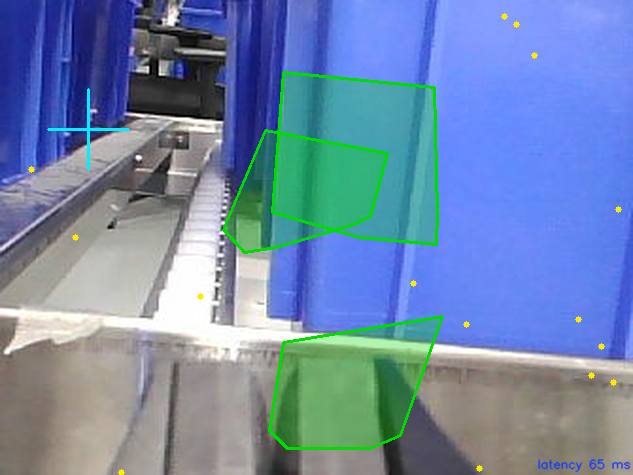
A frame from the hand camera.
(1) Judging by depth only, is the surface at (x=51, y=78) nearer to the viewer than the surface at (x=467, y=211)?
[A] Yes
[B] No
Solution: B
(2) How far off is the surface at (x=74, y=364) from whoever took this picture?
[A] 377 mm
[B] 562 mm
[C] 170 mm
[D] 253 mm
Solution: D
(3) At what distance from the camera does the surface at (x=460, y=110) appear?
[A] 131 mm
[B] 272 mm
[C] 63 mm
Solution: B
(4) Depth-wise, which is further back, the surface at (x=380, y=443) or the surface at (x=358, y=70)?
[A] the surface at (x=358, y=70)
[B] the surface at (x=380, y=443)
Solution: A
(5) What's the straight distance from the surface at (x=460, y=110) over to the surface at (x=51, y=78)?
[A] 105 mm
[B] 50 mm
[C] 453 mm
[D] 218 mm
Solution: C
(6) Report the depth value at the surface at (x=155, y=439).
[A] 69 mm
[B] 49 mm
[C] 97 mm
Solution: C
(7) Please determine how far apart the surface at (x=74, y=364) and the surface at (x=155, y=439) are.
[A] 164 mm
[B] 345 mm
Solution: A
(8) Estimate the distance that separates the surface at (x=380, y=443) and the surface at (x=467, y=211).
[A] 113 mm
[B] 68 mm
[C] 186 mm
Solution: C
